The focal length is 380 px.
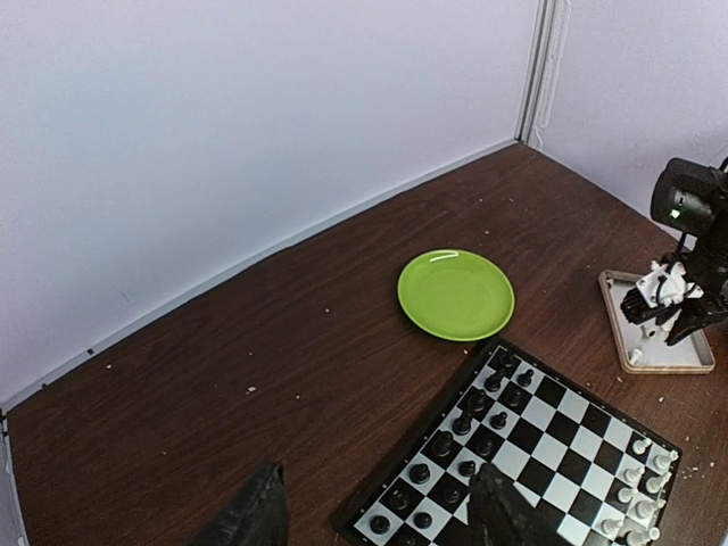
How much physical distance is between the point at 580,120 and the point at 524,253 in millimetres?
415

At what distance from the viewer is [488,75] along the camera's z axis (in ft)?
2.13

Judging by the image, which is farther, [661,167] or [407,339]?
[661,167]

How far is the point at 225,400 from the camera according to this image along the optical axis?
1.304ft

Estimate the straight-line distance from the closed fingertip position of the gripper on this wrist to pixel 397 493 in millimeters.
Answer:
262

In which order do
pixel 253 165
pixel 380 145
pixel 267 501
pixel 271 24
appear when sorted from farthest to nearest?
1. pixel 380 145
2. pixel 253 165
3. pixel 271 24
4. pixel 267 501

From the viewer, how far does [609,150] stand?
27.10 inches

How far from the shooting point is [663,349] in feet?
1.40

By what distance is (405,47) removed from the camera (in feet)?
1.65

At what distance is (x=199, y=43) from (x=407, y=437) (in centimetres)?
47.8

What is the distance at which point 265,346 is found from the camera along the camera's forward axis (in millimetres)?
447

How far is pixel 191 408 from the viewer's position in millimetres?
389

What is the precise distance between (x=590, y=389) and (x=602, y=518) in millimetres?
159

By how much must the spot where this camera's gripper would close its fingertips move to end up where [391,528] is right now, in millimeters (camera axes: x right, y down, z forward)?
(15, 166, 205)

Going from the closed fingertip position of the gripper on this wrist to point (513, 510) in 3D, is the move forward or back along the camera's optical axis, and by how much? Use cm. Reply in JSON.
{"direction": "back", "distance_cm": 2.6}

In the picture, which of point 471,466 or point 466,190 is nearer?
point 471,466

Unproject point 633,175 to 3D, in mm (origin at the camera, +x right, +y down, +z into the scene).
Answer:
(550, -231, 667)

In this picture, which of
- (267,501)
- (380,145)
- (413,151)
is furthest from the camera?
(413,151)

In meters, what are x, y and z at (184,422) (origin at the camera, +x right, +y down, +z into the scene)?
(-0.213, 0.155, 0.377)

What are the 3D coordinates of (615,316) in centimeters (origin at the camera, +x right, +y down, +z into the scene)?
(33.2, 4.4, 45.5)

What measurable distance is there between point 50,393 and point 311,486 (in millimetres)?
390

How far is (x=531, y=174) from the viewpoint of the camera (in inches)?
27.70

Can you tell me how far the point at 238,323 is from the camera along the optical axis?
1.537ft

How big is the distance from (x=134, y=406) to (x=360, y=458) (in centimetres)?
27.7

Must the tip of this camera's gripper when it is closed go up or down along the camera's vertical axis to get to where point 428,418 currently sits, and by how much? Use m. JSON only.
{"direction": "down", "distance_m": 0.086}

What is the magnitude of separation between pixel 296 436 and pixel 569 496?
0.29 meters

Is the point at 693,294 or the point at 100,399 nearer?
the point at 693,294
